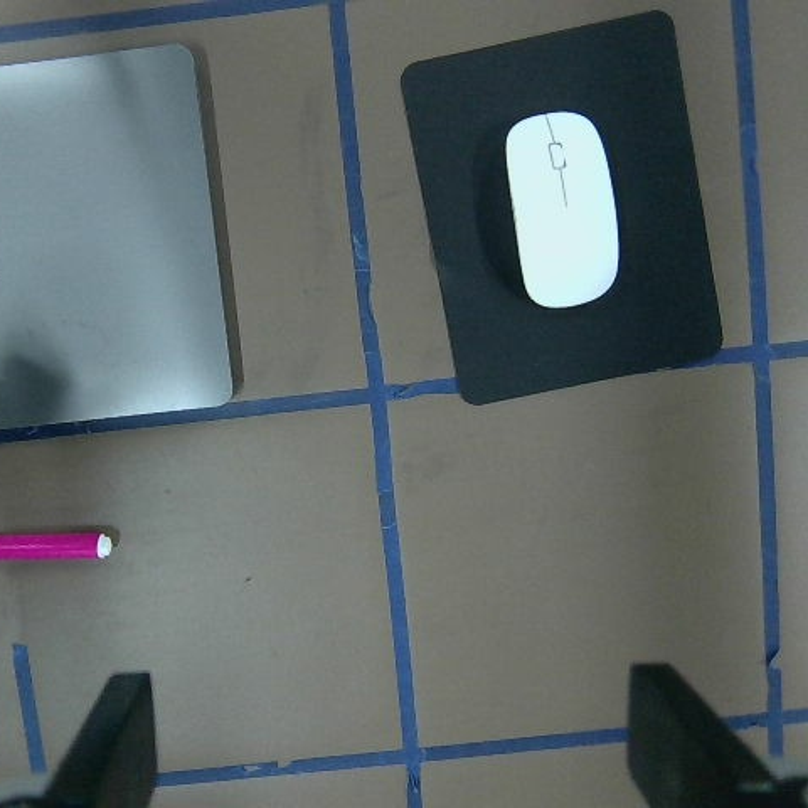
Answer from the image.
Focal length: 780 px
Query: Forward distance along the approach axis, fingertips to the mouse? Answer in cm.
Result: About 31.1 cm.
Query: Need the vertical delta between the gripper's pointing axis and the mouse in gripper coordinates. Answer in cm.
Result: Up by 14.6 cm.
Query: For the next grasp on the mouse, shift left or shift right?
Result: Right.
